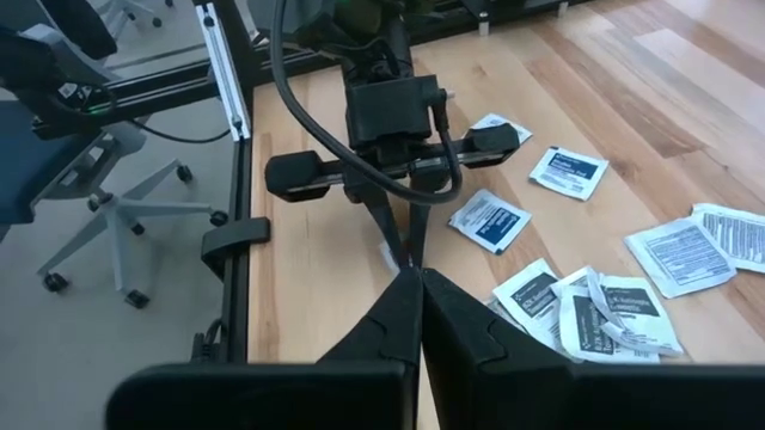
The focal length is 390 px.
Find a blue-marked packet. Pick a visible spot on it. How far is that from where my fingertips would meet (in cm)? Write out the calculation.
Where the fingertips would meet: at (420, 282), depth ≈ 10.9 cm
Blue-marked packet: at (490, 220), depth ≈ 31.5 cm
Ahead = object depth - fingertip depth = 31.5 - 10.9 = 20.6 cm
Right of the fingertips ≈ 7.7 cm
Down from the fingertips ≈ -1.5 cm
Distance = sqrt(ahead^2 + right^2 + down^2) = sqrt(20.6^2 + 7.7^2 + (-1.5)^2) = 22.0 cm
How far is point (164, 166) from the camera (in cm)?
162.5
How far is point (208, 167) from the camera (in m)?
1.694
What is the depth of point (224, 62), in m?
0.429
